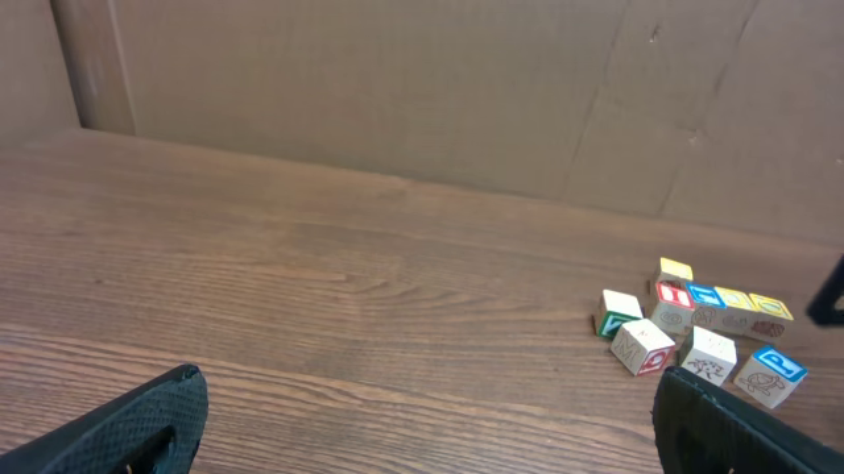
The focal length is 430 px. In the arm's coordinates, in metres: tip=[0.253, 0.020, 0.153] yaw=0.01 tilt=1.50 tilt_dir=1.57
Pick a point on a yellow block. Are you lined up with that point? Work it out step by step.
Yellow block: at (772, 307)
Going straight down, the gripper lands: below the image
Error right in the image: about 0.347 m
Error up in the image: about 0.245 m
Image right, in the arm's axes = (cos(yaw), sin(yaw)) = (cos(0.01), sin(0.01)) = (1.000, 0.010)
Image up, in the arm's axes = (-sin(yaw), cos(yaw)) = (-0.010, 1.000)
Move = error right * image right + error up * image up = 0.347 * (1.000, 0.010) + 0.245 * (-0.010, 1.000) = (0.345, 0.248) m
Goal = tip + move = (0.253, 0.020) + (0.345, 0.248) = (0.598, 0.268) m
Length of the move = sqrt(0.345^2 + 0.248^2) = 0.425 m
Lined up (within 0.02 m)? 0.425 >= 0.02, so no
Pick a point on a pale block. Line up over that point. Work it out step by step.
Pale block: at (707, 350)
Going straight down, the gripper lands: below the image
Error right in the image: about 0.244 m
Error up in the image: about 0.177 m
Image right, in the arm's axes = (cos(yaw), sin(yaw)) = (cos(0.01), sin(0.01)) = (1.000, 0.010)
Image up, in the arm's axes = (-sin(yaw), cos(yaw)) = (-0.010, 1.000)
Move = error right * image right + error up * image up = 0.244 * (1.000, 0.010) + 0.177 * (-0.010, 1.000) = (0.242, 0.179) m
Goal = tip + move = (0.253, 0.020) + (0.242, 0.179) = (0.495, 0.199) m
Length of the move = sqrt(0.242^2 + 0.179^2) = 0.301 m
Lined up before moving (within 0.02 m)? 0.301 >= 0.02, so no
